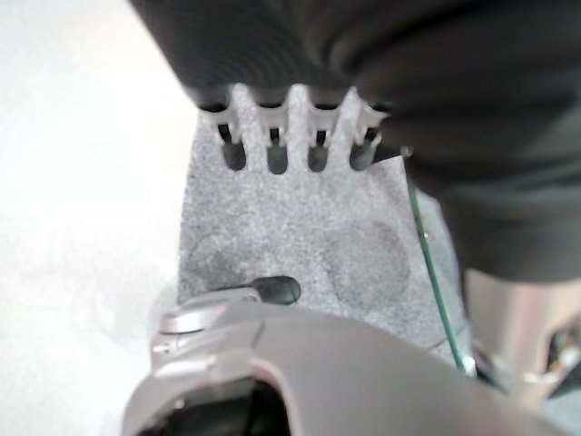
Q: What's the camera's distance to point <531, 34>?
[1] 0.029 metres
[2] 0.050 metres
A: [2] 0.050 metres
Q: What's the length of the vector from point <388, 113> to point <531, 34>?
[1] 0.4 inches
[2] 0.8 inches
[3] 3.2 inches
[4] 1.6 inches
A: [4] 1.6 inches
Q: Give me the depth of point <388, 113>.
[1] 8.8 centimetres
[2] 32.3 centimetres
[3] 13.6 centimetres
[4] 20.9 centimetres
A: [1] 8.8 centimetres
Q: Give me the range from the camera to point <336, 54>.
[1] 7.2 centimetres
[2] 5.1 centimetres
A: [1] 7.2 centimetres
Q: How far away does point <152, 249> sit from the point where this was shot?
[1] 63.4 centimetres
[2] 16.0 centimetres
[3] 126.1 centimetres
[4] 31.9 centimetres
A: [1] 63.4 centimetres
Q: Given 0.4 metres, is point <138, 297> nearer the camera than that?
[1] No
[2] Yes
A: [1] No
